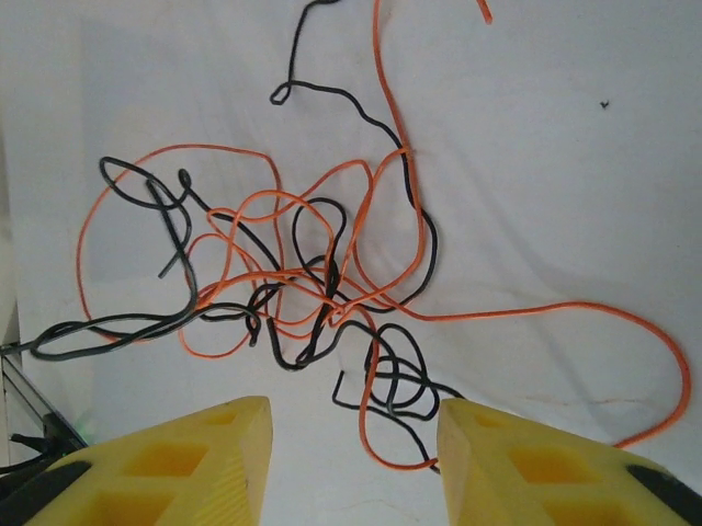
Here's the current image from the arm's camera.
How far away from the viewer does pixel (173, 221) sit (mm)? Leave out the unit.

279

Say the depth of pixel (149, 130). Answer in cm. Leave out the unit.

28.7

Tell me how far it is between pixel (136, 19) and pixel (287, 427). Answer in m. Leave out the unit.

0.278

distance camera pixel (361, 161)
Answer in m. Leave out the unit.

0.179

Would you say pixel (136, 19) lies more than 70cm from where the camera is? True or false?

False.

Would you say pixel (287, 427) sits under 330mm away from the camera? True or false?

True.

